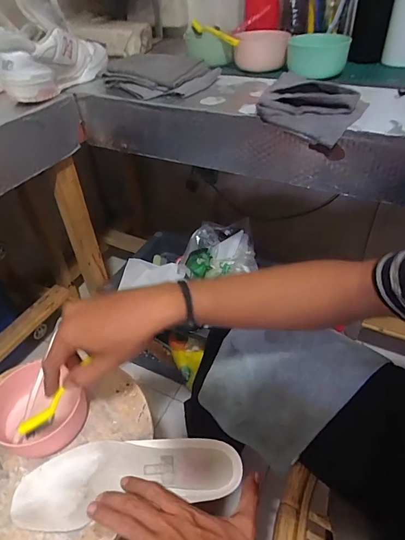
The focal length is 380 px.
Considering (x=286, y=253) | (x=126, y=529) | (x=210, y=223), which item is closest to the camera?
(x=126, y=529)

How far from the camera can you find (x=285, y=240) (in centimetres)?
127.9

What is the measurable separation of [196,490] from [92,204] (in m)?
1.13

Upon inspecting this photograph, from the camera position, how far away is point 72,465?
0.44m

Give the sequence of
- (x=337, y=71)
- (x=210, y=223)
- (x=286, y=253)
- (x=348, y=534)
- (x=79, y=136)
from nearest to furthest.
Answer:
(x=348, y=534)
(x=337, y=71)
(x=79, y=136)
(x=210, y=223)
(x=286, y=253)

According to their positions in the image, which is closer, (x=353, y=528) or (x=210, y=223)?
(x=353, y=528)

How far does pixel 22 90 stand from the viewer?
0.64m

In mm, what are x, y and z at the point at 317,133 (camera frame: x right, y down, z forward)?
(160, -189, 520)

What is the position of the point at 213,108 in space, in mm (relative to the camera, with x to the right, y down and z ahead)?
(18, -261, 605)

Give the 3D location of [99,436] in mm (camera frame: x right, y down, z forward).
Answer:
(-130, 211, 475)

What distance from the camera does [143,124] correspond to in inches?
26.60

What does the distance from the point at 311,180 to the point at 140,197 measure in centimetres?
84.9

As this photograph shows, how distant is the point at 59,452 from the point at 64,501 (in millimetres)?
58

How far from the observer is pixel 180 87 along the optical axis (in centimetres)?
65.2

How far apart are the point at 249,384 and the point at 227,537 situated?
0.710ft

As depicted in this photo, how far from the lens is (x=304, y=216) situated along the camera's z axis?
46.32 inches

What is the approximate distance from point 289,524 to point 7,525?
329mm

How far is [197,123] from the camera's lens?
2.010 ft

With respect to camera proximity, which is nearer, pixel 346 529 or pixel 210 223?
pixel 346 529

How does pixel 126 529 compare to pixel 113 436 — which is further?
pixel 113 436

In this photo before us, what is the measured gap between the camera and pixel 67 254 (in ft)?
4.00

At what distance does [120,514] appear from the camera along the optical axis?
0.37 meters

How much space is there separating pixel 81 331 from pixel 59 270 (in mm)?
955
